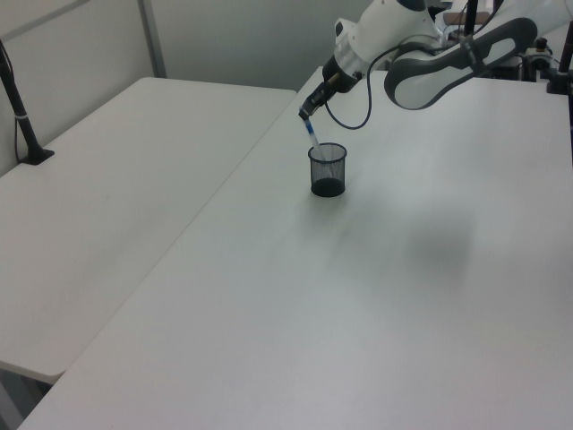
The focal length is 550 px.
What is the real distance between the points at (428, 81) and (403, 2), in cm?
14.3
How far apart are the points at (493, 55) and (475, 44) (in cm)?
3.6
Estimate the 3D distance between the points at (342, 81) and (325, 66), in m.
0.05
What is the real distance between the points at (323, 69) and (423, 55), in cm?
22.4
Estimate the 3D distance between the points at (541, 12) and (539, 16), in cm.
0.7
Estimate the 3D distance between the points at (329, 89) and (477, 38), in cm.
31.8
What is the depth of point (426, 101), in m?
0.97
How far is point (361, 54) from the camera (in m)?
1.02
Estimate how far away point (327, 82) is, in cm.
110.6
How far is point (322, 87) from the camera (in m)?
1.12
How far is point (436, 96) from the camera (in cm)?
96.1
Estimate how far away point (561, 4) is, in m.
0.84
